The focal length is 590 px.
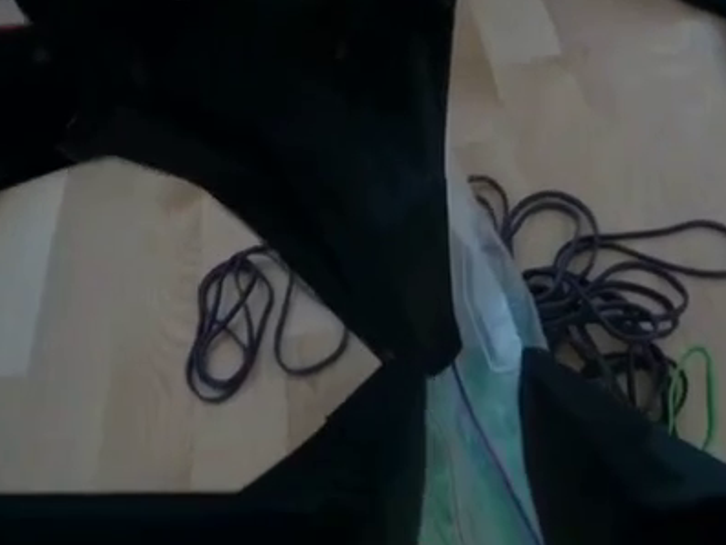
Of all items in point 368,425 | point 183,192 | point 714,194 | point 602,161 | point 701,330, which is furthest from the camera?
point 183,192

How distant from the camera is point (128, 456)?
0.874ft

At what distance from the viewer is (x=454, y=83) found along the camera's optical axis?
34.0 cm

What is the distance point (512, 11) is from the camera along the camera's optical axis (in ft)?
1.183

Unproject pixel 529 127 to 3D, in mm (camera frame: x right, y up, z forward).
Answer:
(89, 78, 312)

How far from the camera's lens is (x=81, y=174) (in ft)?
1.192

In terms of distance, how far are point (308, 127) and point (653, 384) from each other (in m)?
0.188

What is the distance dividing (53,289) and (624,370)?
0.283m

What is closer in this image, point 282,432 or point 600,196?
point 282,432

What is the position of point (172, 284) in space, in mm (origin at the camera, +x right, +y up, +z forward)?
(-96, -6, 309)

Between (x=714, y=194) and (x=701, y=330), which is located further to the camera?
(x=714, y=194)

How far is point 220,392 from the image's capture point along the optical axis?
0.895 feet

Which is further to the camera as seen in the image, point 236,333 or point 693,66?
point 693,66

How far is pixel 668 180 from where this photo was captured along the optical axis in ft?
0.913

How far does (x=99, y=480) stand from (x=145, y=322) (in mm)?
75

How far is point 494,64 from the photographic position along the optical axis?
0.341m

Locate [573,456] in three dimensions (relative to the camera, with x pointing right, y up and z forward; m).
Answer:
(0.026, -0.023, 0.071)

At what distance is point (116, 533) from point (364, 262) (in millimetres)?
81

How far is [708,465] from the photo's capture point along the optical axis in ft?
0.197

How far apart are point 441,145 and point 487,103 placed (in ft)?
0.728

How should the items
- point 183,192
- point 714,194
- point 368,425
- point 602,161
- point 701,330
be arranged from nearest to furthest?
point 368,425
point 701,330
point 714,194
point 602,161
point 183,192

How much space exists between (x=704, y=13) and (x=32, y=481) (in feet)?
1.392

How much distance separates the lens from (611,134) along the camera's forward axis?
11.78 inches
